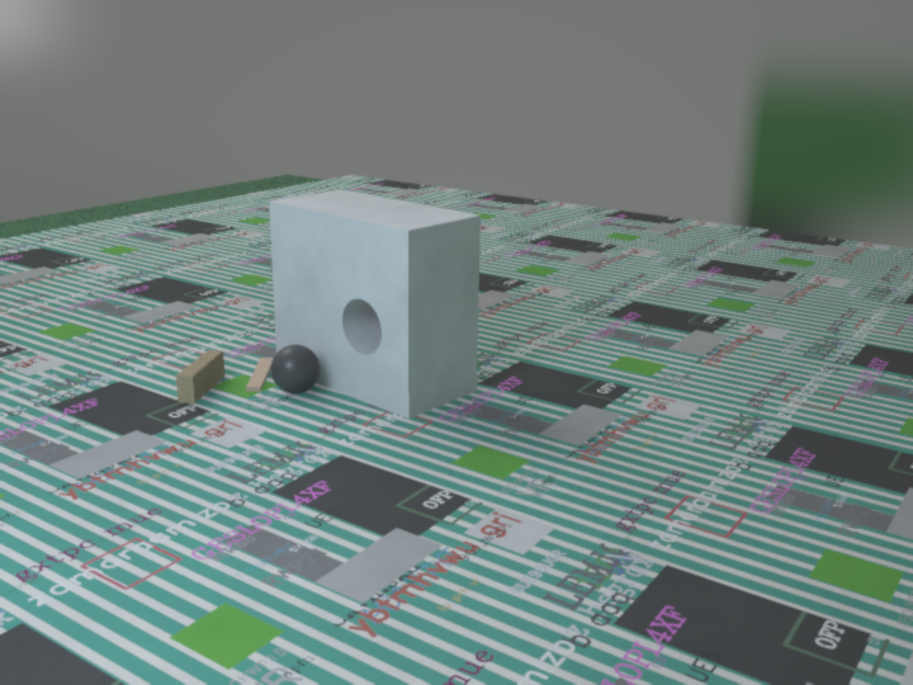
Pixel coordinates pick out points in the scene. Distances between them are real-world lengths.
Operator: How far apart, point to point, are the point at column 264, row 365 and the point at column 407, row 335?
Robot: 168 millimetres
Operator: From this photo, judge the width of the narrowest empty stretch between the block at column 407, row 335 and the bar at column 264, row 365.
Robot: 5 millimetres
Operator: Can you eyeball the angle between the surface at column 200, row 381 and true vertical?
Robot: 1°
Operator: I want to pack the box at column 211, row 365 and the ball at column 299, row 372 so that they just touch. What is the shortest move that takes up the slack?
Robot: 48 millimetres
